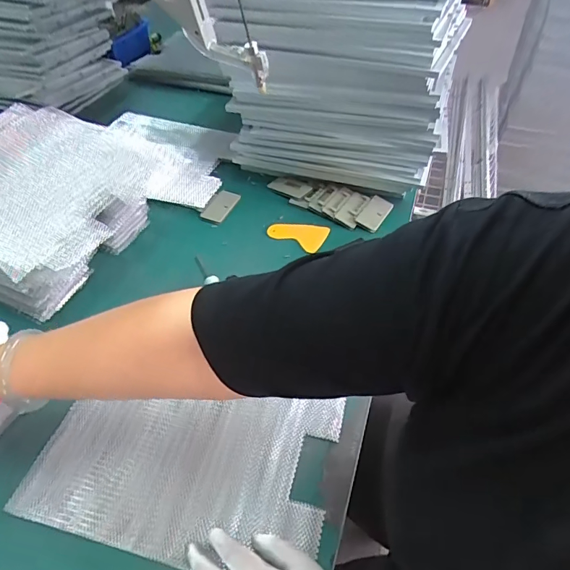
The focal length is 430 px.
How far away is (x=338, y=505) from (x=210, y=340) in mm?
259

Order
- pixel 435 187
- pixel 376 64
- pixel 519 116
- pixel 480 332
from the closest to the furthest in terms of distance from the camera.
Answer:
pixel 480 332 → pixel 376 64 → pixel 435 187 → pixel 519 116

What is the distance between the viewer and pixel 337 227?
757mm

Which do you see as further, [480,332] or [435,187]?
[435,187]

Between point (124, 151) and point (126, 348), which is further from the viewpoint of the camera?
point (124, 151)

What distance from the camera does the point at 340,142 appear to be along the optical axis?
739 millimetres

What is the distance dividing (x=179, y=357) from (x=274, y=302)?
9.4cm

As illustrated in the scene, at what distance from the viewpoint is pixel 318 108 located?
703mm

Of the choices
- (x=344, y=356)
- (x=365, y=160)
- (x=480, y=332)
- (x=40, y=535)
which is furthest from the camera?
(x=365, y=160)

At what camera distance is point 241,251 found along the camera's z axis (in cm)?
72.5

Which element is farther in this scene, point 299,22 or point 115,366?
point 299,22

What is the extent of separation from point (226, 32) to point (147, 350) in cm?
53.9

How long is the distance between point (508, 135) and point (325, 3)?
1028 mm

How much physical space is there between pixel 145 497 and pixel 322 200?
1.835 feet

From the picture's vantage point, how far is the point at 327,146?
0.75 metres

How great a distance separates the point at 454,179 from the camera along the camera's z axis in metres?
1.13

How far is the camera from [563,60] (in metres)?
1.20

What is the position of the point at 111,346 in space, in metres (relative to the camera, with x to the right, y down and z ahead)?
(-0.137, 0.048, 0.339)

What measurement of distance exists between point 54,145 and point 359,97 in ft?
1.58

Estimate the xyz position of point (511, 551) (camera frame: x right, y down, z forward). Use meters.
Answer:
(0.125, 0.146, 0.235)

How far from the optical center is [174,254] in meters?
0.73

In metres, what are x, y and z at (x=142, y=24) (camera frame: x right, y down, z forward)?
(-0.433, -0.792, 1.301)

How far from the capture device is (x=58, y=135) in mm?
677
